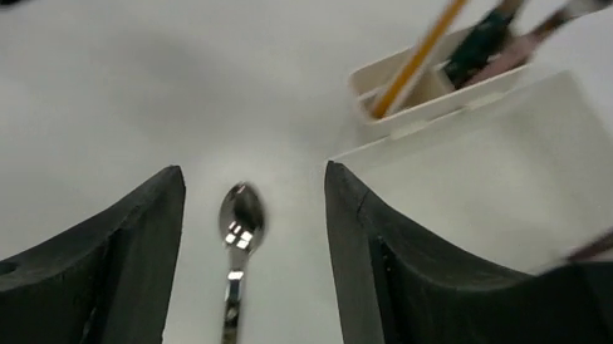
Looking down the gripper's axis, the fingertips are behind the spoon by 12.5 centimetres.
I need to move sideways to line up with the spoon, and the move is 2.0 centimetres left.
